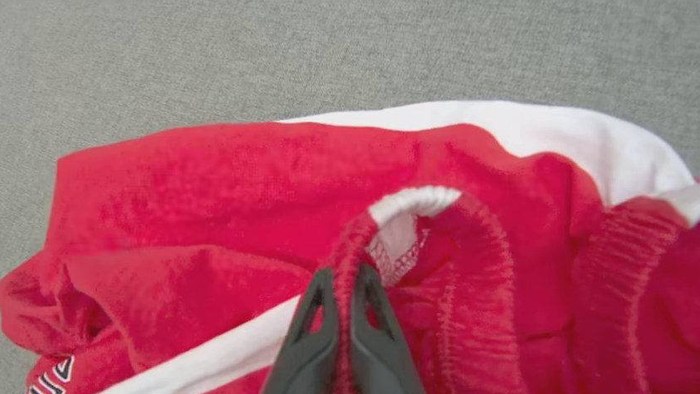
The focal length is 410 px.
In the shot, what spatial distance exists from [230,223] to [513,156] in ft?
0.34

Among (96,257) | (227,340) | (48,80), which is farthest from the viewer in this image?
(48,80)

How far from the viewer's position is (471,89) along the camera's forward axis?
16.3 cm

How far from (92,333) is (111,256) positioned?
37 mm

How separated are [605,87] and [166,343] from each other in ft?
0.57

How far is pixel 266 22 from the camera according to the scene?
0.689 feet

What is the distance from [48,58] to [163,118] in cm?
12.5

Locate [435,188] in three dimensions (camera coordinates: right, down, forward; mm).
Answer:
(25, -2, 125)

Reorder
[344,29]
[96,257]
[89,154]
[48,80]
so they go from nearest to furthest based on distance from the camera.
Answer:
1. [96,257]
2. [89,154]
3. [344,29]
4. [48,80]

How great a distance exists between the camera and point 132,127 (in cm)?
21.5

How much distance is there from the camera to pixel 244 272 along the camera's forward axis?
136 millimetres

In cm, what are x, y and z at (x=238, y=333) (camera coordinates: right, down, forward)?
(-3.4, 4.1, 12.0)

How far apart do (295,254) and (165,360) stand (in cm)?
5.6

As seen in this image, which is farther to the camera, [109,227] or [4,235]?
[4,235]

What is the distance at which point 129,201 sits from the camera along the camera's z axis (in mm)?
154

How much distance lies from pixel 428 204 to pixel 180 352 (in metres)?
0.09

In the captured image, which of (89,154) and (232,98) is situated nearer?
(89,154)

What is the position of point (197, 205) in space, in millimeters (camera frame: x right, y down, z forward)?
(-57, 3, 153)

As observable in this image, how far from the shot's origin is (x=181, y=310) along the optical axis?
0.427 ft

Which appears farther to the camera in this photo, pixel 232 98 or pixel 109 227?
pixel 232 98

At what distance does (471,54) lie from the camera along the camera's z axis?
169mm

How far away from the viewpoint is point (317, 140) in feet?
0.50

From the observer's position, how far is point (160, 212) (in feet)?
0.50
